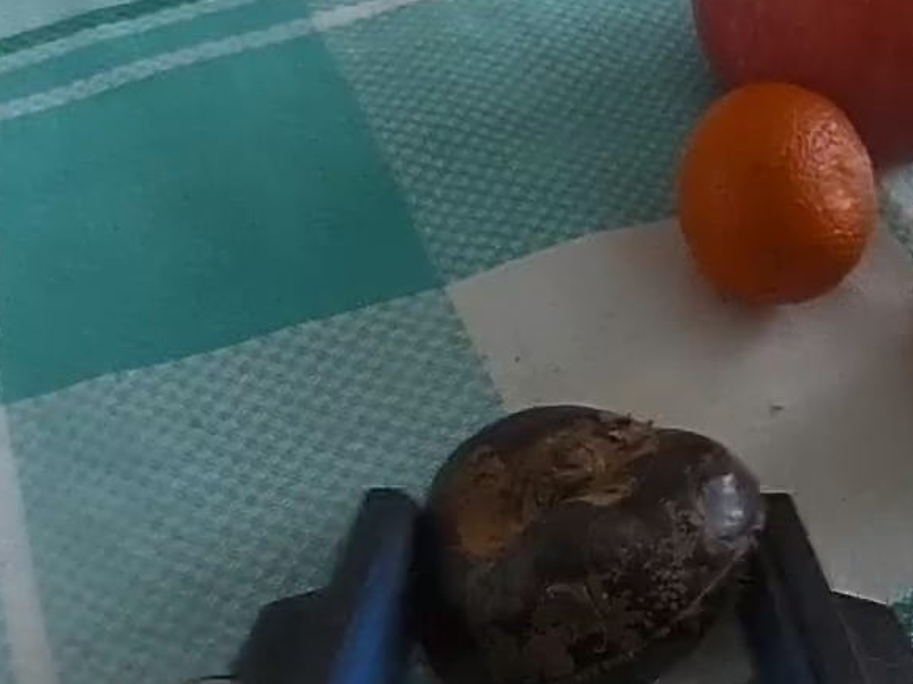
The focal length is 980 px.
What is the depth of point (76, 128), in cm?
16.9
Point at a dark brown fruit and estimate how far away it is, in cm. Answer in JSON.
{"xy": [593, 558], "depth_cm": 10.1}
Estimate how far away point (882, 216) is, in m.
0.170
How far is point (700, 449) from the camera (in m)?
0.113
